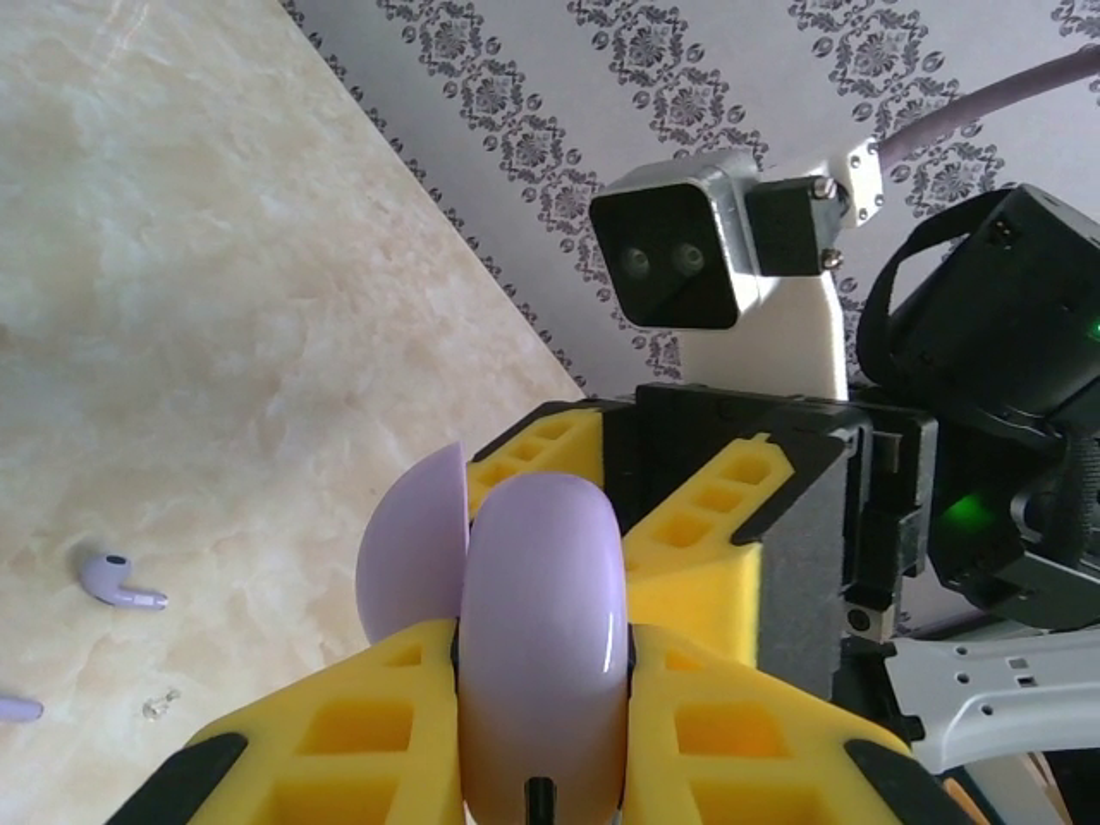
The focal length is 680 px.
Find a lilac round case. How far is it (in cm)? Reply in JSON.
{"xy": [543, 643], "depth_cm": 7.1}
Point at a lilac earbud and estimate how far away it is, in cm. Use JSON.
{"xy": [105, 574], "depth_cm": 23.6}
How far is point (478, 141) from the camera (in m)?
0.635
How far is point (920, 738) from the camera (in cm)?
35.9
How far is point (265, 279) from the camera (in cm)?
38.4
